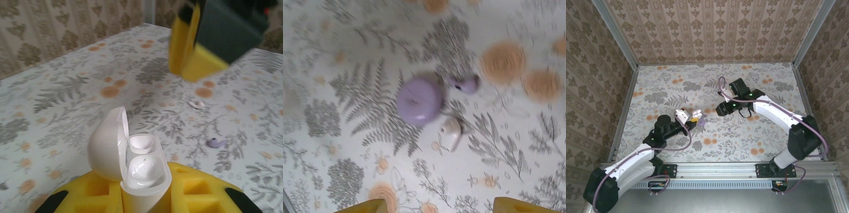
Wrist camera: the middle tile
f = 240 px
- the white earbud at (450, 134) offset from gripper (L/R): right by 0.012 meters
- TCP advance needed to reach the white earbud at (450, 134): 0.136 meters
